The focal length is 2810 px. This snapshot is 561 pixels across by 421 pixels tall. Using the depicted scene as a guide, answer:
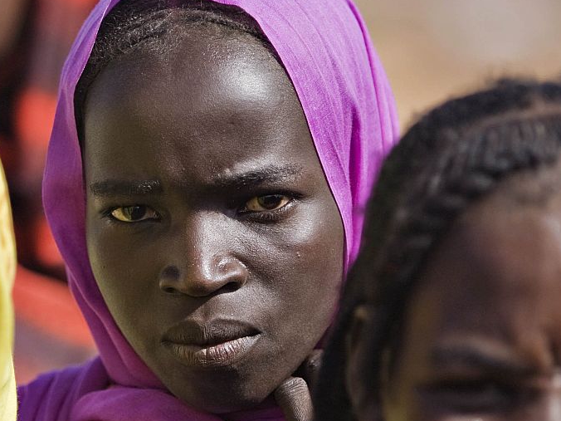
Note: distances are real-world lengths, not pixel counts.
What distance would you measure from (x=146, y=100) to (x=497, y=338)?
1945mm

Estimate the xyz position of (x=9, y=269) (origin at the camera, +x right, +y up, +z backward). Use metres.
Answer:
(-0.47, -0.10, -4.88)

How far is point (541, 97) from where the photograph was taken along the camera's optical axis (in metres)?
4.23

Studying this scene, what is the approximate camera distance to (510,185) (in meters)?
4.02

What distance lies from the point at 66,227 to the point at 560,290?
2.78 metres

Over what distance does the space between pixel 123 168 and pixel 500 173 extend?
1746mm

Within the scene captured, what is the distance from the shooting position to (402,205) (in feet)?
13.7

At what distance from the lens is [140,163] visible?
5598 millimetres

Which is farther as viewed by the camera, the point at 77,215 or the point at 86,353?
the point at 86,353

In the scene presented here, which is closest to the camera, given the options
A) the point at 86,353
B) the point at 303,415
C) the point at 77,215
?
the point at 303,415

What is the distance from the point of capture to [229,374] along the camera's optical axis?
5.55 m

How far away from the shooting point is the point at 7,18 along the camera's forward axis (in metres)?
12.4

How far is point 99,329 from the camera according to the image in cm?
646

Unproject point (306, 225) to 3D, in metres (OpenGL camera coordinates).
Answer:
(0.05, -0.03, -5.68)

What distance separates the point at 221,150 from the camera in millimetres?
5531

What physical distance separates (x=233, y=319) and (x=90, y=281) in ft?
3.57

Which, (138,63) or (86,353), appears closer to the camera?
(138,63)

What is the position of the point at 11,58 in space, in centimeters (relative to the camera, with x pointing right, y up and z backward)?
(-121, 68, -1258)

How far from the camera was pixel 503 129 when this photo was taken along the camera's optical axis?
4110 mm

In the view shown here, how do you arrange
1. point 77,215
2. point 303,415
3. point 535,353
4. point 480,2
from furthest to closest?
point 480,2 → point 77,215 → point 303,415 → point 535,353

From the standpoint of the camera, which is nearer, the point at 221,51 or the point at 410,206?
the point at 410,206

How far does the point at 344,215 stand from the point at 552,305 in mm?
2083

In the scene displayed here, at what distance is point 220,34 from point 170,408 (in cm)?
79
